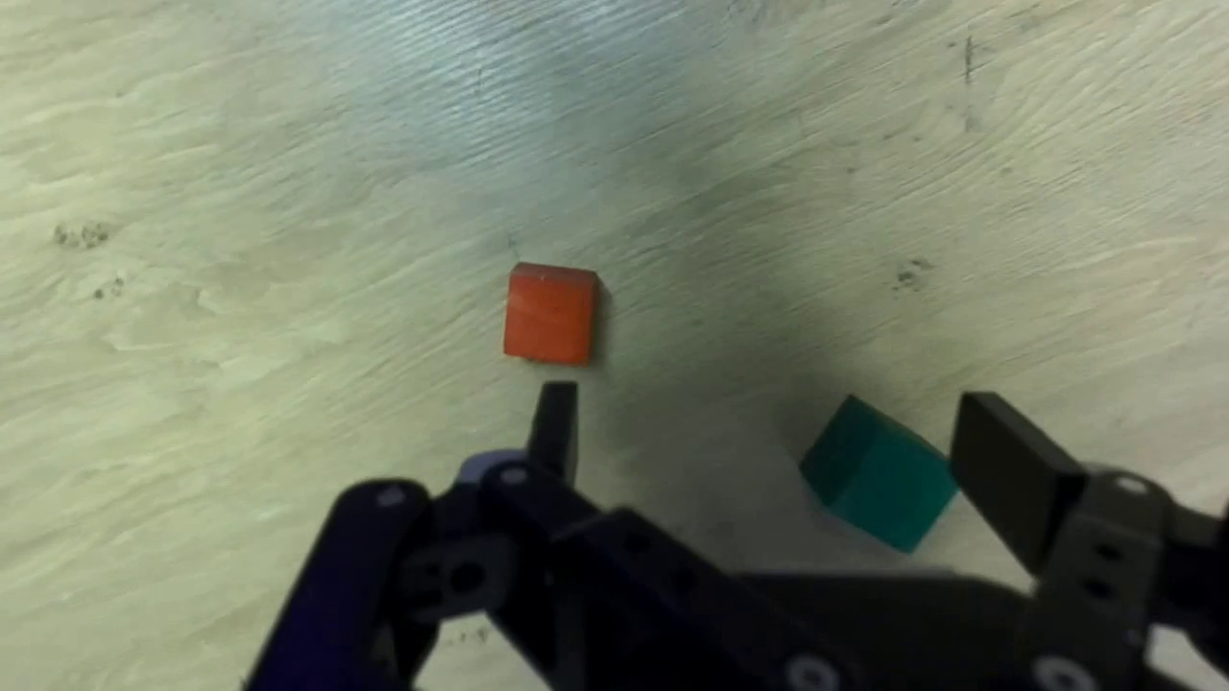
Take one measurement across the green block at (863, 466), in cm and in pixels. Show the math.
Real size ~ 6.8 cm
Endpoints: (820, 435), (937, 519)
Size in pixels = sqrt((937 - 820)**2 + (519 - 435)**2) = 144 px
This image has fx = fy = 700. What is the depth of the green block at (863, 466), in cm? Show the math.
Distance from the camera = focal length * real size / size in pixels = 700 * 6.8 / 144 = 33.1 cm
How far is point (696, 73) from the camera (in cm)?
33.5
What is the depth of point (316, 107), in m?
0.326
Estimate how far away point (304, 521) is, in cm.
37.3
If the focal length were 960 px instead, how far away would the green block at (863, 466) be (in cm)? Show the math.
Distance from the camera = focal length * real size / size in pixels = 960 * 6.8 / 144 = 45.3 cm
